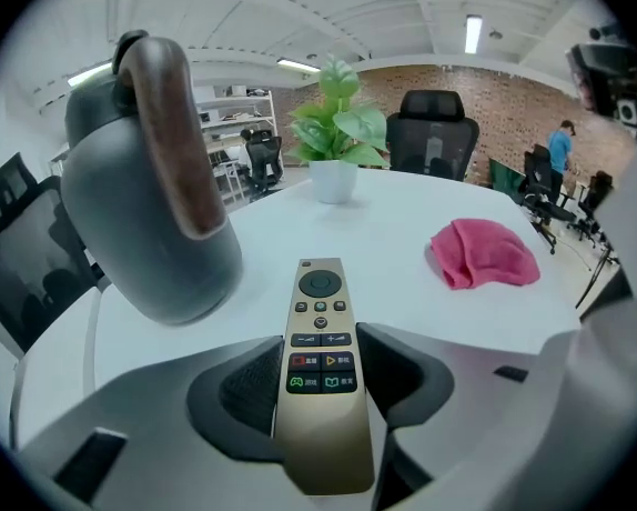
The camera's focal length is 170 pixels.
Relative to the camera, the leafy potted plant seen at [335, 120] sits at a depth of 0.158 m.
In this photo, of the spot at pixel [264, 230] and the spot at pixel [179, 290], the more distant one is the spot at pixel [264, 230].
Out of the spot at pixel [268, 134] and the spot at pixel [284, 309], the one further from the camera is the spot at pixel [268, 134].
The estimated depth of the spot at pixel [386, 109] from the camera is 2.830 m.
Measured point to point, the spot at pixel [386, 109] and the leafy potted plant seen at [335, 120] are 4.375 m apart.
The picture puts the spot at pixel [462, 210] at a depth of 0.260 m.
Measured from the camera, the spot at pixel [210, 131] is 2.026 m away.
The direct distance between the spot at pixel [210, 131] and the spot at pixel [268, 134] works out to 1.140 m.
